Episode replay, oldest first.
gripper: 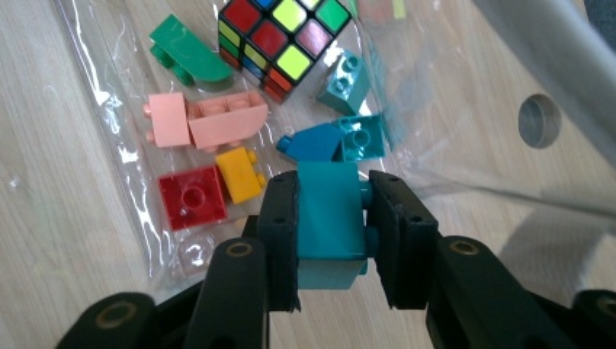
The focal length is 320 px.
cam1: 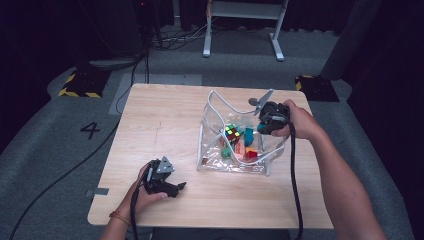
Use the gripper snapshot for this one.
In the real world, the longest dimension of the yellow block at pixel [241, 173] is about 3.2 cm.
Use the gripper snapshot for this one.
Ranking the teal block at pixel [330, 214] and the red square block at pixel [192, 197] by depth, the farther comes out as the red square block.
